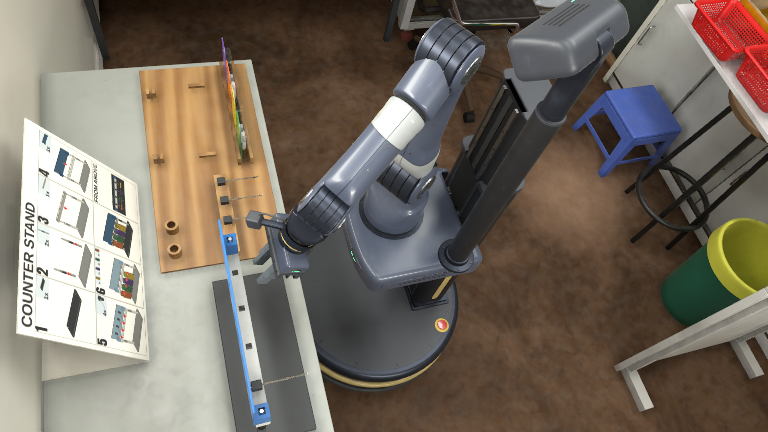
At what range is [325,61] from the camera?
2750 mm

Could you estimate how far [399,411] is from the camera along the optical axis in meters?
2.006

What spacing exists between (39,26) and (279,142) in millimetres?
1064

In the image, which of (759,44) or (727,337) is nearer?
(759,44)

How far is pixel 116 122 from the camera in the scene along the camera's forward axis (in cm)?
141.5

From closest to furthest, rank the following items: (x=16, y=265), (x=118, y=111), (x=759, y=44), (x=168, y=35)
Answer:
(x=16, y=265)
(x=118, y=111)
(x=759, y=44)
(x=168, y=35)

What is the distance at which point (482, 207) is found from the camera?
1178mm

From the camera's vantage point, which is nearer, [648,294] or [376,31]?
[648,294]

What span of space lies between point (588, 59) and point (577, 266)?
1786 millimetres

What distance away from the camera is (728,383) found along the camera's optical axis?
7.529 feet

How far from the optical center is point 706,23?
2.001 m

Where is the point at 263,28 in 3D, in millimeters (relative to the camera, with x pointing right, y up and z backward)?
(-579, 901, -2782)

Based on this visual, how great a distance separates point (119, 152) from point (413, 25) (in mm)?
1821

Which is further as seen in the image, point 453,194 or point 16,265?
point 453,194

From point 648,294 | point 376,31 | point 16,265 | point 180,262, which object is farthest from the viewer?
point 376,31

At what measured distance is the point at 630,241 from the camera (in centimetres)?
255.3

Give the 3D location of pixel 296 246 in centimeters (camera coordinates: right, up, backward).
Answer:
(-15.1, -5.3, -99.7)

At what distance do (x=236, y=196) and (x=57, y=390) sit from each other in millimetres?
536

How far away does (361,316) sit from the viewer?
1.882m

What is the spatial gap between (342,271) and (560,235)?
1.062 metres

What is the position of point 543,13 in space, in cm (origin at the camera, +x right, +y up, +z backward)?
(83.6, 106.2, -303.6)

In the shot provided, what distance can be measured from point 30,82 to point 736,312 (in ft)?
6.500

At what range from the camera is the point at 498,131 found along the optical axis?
4.028 ft
